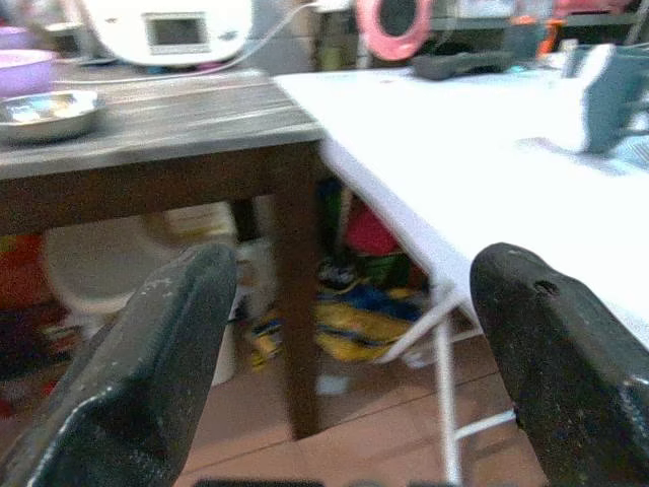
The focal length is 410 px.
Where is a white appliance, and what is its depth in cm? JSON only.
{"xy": [149, 32], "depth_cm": 77.1}
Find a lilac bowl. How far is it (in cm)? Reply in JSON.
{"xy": [25, 68], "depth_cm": 50.7}
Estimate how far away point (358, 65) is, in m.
1.052
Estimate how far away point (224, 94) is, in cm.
64.7
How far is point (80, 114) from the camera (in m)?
0.448
